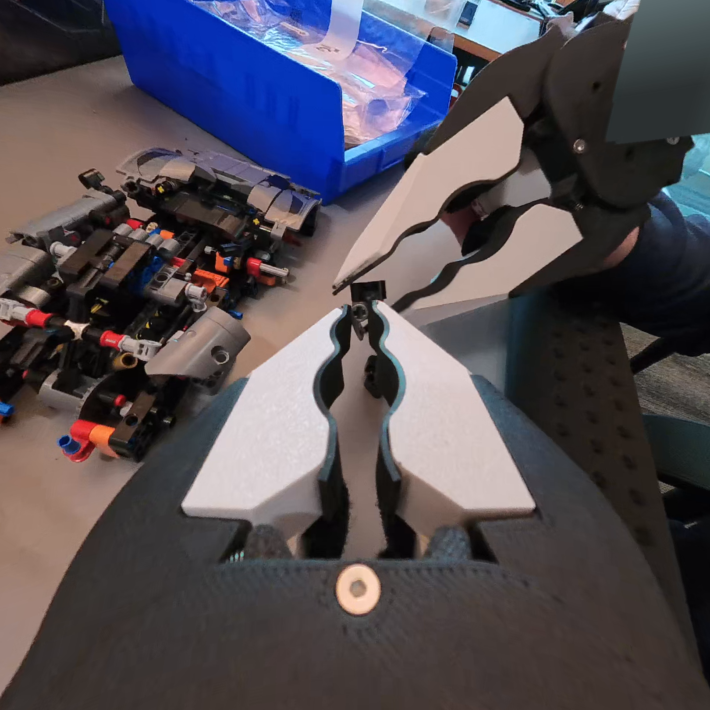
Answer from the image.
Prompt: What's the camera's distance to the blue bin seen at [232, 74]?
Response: about 28.9 cm

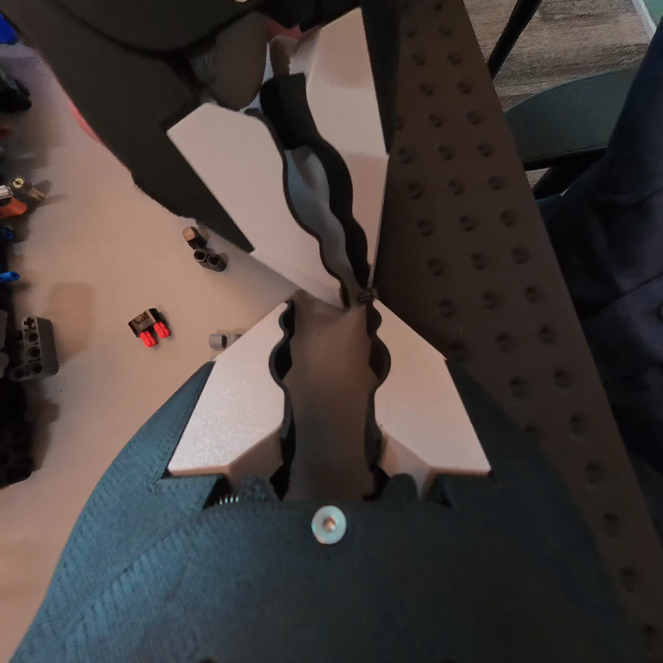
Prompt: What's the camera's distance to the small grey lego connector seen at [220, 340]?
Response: about 14.3 cm

